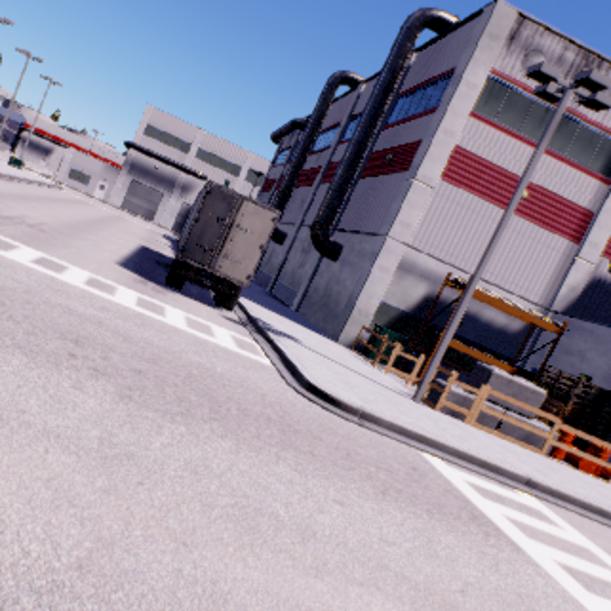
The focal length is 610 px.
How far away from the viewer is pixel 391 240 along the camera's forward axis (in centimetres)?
2607

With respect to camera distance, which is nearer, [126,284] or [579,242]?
[126,284]

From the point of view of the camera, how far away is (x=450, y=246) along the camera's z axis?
1061 inches

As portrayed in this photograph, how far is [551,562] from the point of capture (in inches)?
383

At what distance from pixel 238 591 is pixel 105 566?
112 cm

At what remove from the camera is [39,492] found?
15.1 feet

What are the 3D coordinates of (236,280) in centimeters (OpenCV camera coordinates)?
(-249, -86, 2103)

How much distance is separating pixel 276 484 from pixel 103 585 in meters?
3.60

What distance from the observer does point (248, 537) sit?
18.6 ft

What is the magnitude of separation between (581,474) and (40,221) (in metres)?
21.2

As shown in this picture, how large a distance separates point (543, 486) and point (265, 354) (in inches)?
282

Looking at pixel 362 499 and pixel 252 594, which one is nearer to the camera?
pixel 252 594

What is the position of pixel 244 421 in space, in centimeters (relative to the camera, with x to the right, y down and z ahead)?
(-99, 179, 934)

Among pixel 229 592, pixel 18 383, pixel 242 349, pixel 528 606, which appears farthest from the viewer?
pixel 242 349

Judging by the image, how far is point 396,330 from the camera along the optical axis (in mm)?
27139

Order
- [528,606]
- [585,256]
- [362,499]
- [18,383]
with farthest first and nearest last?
[585,256] > [362,499] > [528,606] > [18,383]

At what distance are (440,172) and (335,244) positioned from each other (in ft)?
22.4

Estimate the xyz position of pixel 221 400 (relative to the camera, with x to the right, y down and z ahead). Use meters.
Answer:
(-1.42, 1.56, 9.89)

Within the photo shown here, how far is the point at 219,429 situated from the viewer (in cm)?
839

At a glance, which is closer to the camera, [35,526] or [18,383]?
[35,526]

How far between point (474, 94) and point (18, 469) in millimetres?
24980

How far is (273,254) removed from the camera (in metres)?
46.2

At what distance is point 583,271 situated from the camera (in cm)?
2833
